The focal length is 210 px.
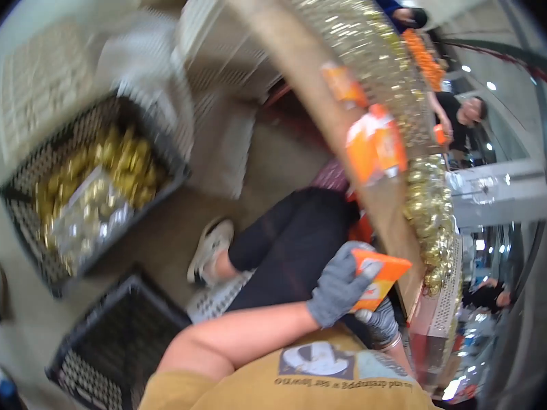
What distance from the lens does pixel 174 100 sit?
1.780ft

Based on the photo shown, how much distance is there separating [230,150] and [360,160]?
510 mm

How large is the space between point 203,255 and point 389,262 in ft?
1.645

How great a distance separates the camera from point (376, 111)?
15.81 inches

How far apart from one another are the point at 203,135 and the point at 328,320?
2.263 feet

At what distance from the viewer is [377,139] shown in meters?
0.348

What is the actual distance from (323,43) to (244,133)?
1.568 ft

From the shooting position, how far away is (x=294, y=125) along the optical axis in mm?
930

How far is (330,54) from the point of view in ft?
1.276

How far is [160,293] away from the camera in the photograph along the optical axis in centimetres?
56.8

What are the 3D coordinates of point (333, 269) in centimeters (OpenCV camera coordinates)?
(8.9, 9.5, 29.3)

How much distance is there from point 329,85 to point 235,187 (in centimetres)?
48.9

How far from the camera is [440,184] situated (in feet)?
2.349

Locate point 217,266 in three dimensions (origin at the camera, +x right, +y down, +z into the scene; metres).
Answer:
(-0.149, 0.166, 0.539)

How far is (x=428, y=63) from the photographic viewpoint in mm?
2583

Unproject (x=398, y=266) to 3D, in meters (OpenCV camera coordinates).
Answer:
(0.203, 0.099, 0.289)

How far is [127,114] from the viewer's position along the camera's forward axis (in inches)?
18.95

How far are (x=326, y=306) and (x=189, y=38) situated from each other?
69.6cm
